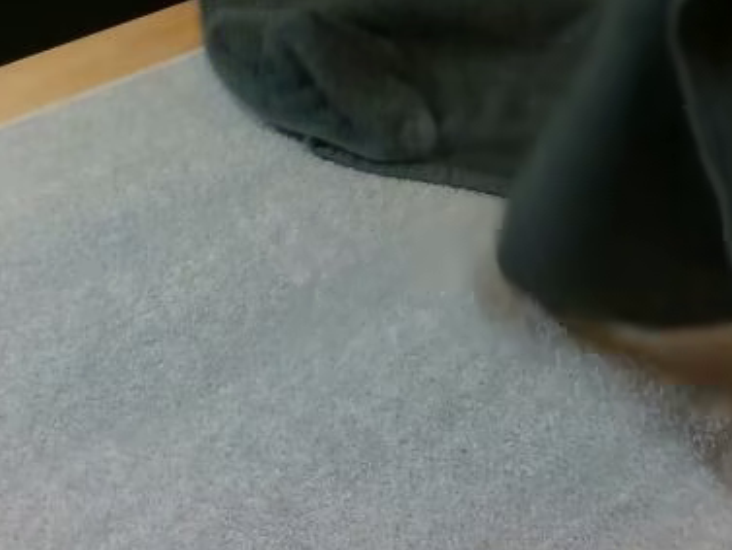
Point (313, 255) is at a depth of 60.4 centimetres.
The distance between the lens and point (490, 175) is 64.3 centimetres.
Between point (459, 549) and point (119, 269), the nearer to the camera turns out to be point (459, 549).
